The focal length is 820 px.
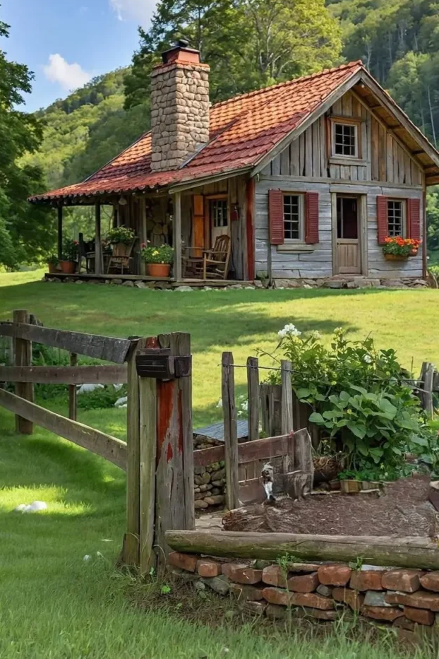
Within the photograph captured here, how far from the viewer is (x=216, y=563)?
4.31 metres

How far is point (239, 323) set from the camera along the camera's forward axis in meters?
14.5

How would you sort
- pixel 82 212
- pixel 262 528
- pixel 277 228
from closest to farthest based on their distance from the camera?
pixel 262 528 < pixel 277 228 < pixel 82 212

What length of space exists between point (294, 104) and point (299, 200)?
106 inches

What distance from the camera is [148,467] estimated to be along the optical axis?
4544 millimetres

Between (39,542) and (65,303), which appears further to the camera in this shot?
(65,303)

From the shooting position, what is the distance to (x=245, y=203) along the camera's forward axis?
21019 millimetres

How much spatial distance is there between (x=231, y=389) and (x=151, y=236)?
18394 mm

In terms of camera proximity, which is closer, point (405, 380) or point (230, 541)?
point (230, 541)

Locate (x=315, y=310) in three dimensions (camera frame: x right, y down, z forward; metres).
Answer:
(1.88, -0.37, 15.91)

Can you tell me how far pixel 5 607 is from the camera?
389 cm

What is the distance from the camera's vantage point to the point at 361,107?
22.9 meters

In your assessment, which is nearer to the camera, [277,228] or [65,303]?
[65,303]

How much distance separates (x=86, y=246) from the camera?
25.0 metres

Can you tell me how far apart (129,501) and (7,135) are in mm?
15693

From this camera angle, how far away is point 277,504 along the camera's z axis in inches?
231

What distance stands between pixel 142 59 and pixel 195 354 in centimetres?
3286

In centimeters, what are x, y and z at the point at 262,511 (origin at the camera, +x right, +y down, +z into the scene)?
(29, 121, 548)

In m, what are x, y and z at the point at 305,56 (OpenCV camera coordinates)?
(4.76, -15.18, 45.29)

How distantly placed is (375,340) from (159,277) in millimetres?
9061

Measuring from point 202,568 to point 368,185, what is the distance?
1985 centimetres

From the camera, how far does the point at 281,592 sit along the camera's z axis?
4.03m

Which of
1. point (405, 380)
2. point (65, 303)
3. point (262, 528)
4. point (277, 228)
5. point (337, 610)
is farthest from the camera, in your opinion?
point (277, 228)
